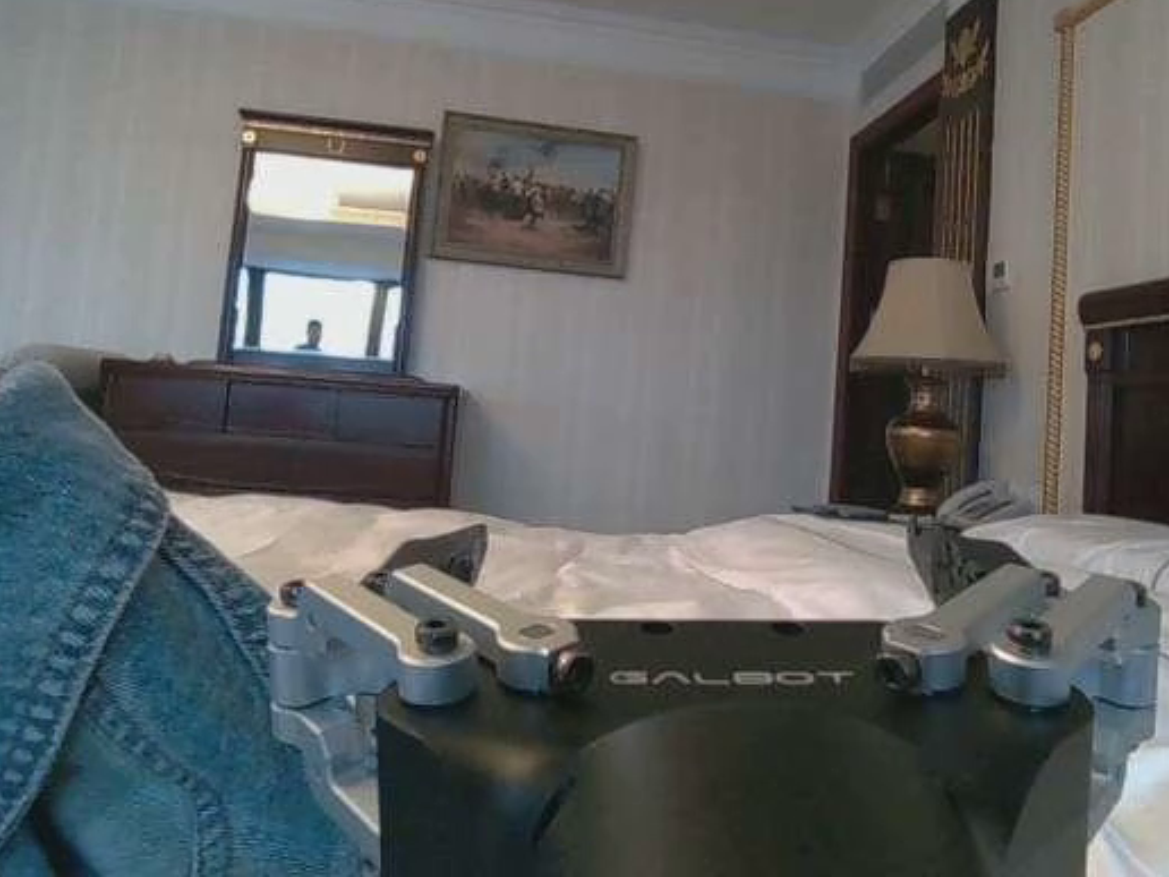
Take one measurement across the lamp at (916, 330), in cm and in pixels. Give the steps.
Real size ≈ 58.2 cm
Edge pixels: (894, 261), (957, 455)
Size in pixels = √((957 - 894)² + (455 - 261)²) = 204 px
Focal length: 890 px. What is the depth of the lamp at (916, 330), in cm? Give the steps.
Depth = focal length · real size / size in pixels = 890 · 58.2 / 204 = 253.9 cm
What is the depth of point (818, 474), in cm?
382.2
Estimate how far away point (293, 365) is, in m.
3.44
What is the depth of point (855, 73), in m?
3.94
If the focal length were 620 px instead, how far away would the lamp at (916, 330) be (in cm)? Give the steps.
Depth = focal length · real size / size in pixels = 620 · 58.2 / 204 = 176.9 cm
